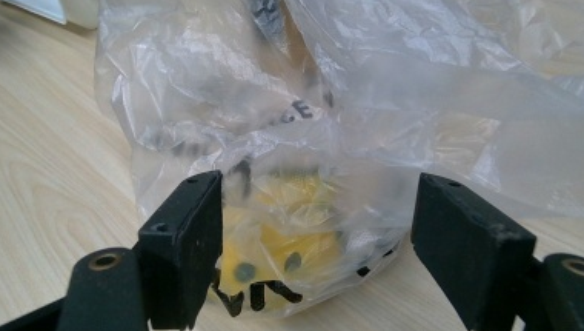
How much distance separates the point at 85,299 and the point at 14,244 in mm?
216

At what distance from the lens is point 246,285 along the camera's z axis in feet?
0.453

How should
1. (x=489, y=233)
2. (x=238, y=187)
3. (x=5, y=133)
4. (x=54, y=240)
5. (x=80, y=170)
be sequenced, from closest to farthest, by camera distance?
(x=489, y=233) < (x=238, y=187) < (x=54, y=240) < (x=80, y=170) < (x=5, y=133)

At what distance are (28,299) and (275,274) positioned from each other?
0.154 m

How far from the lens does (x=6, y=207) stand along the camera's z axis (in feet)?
0.757

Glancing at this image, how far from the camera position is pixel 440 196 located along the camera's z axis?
0.086 meters

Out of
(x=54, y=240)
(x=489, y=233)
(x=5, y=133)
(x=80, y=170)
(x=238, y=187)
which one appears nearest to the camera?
(x=489, y=233)

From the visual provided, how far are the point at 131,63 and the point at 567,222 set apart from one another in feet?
0.867

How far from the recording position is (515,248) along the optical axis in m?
0.064

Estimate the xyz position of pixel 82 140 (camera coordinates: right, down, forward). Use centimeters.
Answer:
(-16.5, -1.9, 25.8)

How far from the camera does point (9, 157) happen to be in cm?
26.0

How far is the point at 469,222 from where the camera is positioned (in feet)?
0.240

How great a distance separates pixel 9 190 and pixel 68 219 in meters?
0.066

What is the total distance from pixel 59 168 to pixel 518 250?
0.283 metres

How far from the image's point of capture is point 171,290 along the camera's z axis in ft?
0.225

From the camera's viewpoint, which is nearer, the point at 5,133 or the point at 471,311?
the point at 471,311

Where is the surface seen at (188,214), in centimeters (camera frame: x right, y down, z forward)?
(-2.4, 1.1, 7.5)

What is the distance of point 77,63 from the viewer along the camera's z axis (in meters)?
0.324

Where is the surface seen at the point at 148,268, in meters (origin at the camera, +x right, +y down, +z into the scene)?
(-0.030, 0.021, 0.068)

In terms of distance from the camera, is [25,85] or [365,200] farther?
[25,85]

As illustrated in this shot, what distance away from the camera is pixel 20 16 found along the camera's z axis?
0.410 meters

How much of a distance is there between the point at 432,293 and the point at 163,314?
0.425 ft

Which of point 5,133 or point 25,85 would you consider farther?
point 25,85
